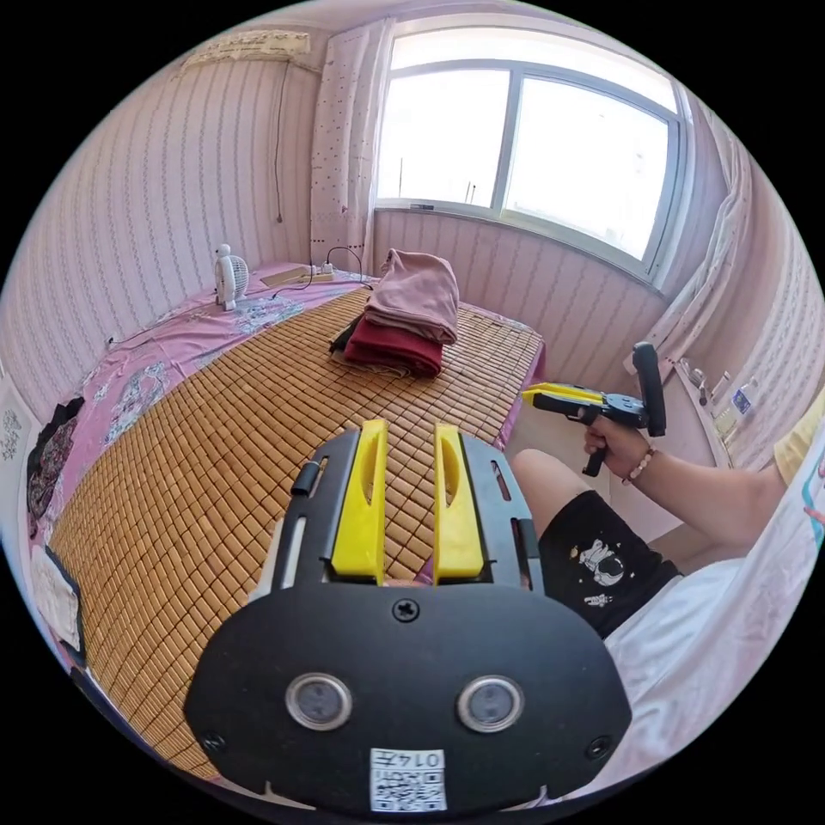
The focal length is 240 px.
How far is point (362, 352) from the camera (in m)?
0.768
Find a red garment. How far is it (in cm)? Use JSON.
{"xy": [370, 342], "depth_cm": 73.4}
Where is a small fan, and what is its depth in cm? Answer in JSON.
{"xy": [230, 271], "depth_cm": 100.8}
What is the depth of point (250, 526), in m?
0.428
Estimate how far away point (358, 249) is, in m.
1.910
